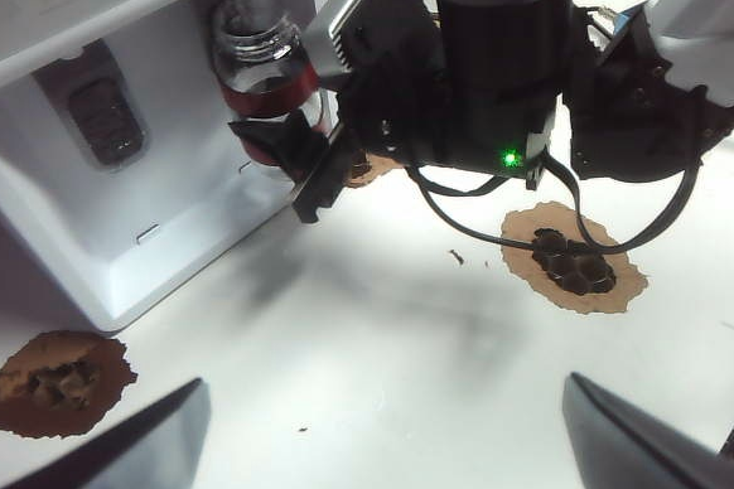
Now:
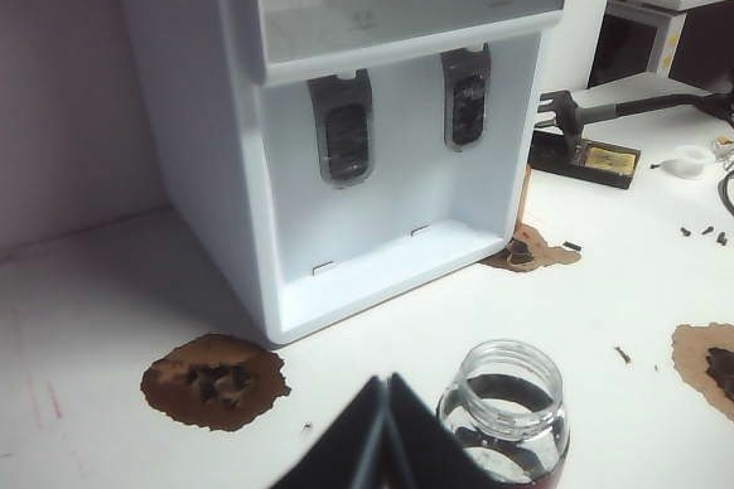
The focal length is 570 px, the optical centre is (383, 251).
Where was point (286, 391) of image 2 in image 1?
[133, 377]
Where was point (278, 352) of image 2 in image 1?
[118, 337]
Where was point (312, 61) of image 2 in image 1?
[7, 63]
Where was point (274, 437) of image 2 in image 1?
hidden
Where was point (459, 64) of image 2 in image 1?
[214, 1]
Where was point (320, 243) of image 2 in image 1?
[134, 213]
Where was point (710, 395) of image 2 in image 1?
[534, 280]
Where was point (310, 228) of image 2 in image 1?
[114, 204]
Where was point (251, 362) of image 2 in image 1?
[92, 354]
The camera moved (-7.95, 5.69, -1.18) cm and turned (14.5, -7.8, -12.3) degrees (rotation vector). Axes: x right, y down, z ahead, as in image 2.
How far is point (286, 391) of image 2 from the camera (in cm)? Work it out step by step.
In image 1: (133, 377)
Lens distortion: small
With the camera's turn undone = (133, 377) rotated by (-14.5, 7.8, 12.3) degrees = (168, 476)
Shift in x = 168 - 286 = -118 px
Pixels from centre = 168 - 383 = -215 px
Depth = (focal length * move right - pixels from centre * move ahead) / shift = (570 * (-7.95) - (-215) * (-1.18)) / (-118) = (-4531.5 - 253.7) / (-118) = -4785.2 / (-118) = 40.6 cm
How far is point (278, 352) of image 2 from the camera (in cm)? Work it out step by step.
In image 1: (118, 337)
Lens distortion: small
With the camera's turn undone = (118, 337) rotated by (-14.5, 7.8, 12.3) degrees = (167, 431)
Shift in x = 167 - 278 = -111 px
Pixels from centre = 167 - 383 = -216 px
Depth = (focal length * move right - pixels from centre * move ahead) / shift = (570 * (-7.95) - (-216) * (-1.18)) / (-111) = (-4531.5 - 254.88) / (-111) = -4786.38 / (-111) = 43.1 cm
